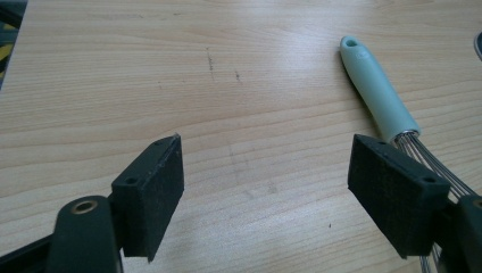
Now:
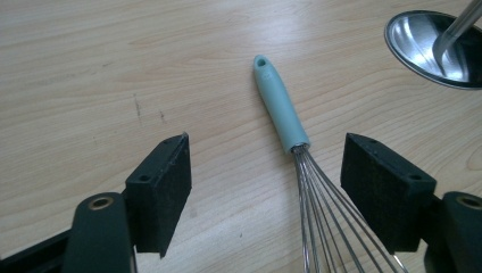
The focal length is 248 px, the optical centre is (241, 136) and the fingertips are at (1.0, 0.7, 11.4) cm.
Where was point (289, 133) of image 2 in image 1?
[393, 118]
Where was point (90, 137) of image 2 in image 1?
[154, 80]
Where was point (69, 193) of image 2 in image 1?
[126, 136]
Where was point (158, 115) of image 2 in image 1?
[233, 74]
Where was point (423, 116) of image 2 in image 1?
out of view
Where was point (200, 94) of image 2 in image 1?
[280, 63]
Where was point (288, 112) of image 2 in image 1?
[391, 95]
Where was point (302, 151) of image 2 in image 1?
[410, 140]
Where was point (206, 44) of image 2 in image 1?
[285, 17]
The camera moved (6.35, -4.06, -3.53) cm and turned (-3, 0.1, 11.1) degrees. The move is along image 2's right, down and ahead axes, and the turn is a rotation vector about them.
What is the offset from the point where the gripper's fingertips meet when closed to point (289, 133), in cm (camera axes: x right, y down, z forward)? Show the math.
Same point in image 1: (393, 118)
Lens distortion: small
Corrected for the turn = (393, 118) rotated by (3, -0.1, -11.1) degrees = (386, 76)
Shift in x = 386 - 289 = 97 px
Pixels from centre = 386 - 241 = 145 px
Depth = (focal length × move right - pixels from centre × move ahead) / shift = (248 × 6.35 - 145 × (-3.53)) / 97 = (1574.8 - (-511.85)) / 97 = 2086.65 / 97 = 21.5 cm
Right of the camera = (x - centre x) × depth / focal length = (289 - 241) × 21.5 / 248 = 4.2 cm
Down from the camera = (y - centre y) × depth / focal length = (133 - 136) × 21.5 / 248 = -0.3 cm
Offset = (right, down, depth) - fingertips = (4.2, -0.3, 21.5) - (1.0, 0.7, 11.4) = (3.2, -1.0, 10.1) cm
If I closed now, would that point be between the fingertips? no
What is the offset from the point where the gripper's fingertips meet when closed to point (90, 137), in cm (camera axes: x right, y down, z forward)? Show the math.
Same point in image 1: (154, 80)
Lens distortion: small
Corrected for the turn = (154, 80) rotated by (3, -0.1, -11.1) degrees = (142, 84)
Shift in y = 84 - 137 = -53 px
Pixels from centre = 84 - 136 = -52 px
Depth = (focal length × move down - pixels from centre × move ahead) / shift = (248 × (-4.06) - (-52) × (-3.53)) / (-53) = (-1006.88 - 183.56) / (-53) = -1190.44 / (-53) = 22.5 cm
Right of the camera = (x - centre x) × depth / focal length = (90 - 241) × 22.5 / 248 = -13.7 cm
Down from the camera = (y - centre y) × depth / focal length = (137 - 136) × 22.5 / 248 = 0.1 cm
Offset = (right, down, depth) - fingertips = (-13.7, 0.1, 22.5) - (1.0, 0.7, 11.4) = (-14.7, -0.6, 11.1) cm
If I closed now, would that point be between the fingertips? no
